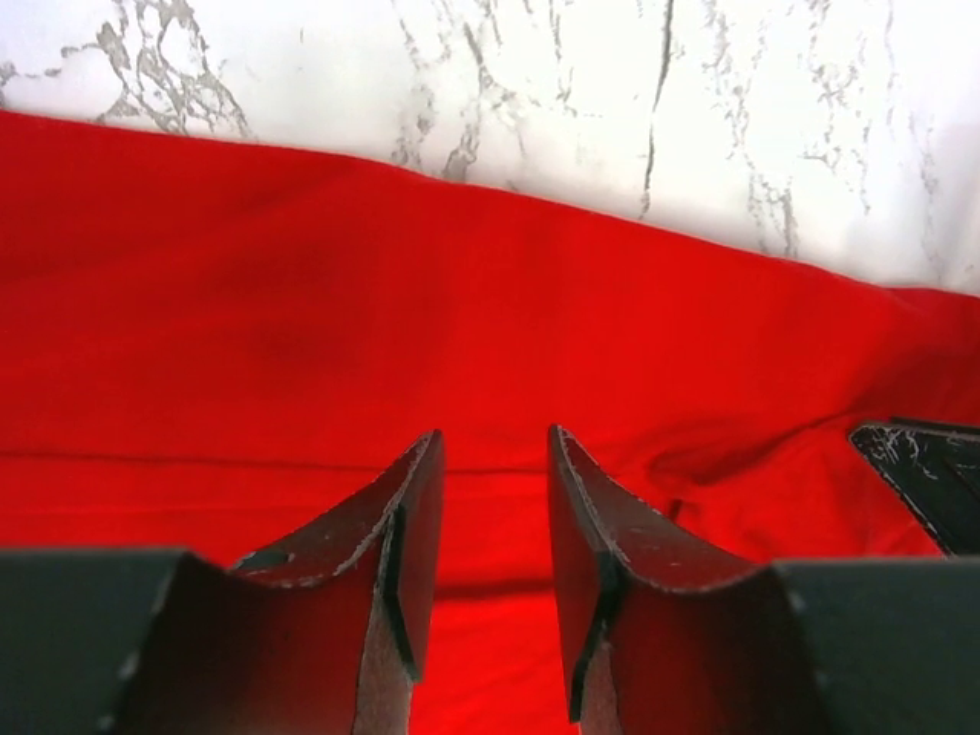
- the red cloth at pixel (239,322) L-R distance from jaws: Left: 0.068 m
- depth to the red cloth at pixel (239,322): 0.161 m
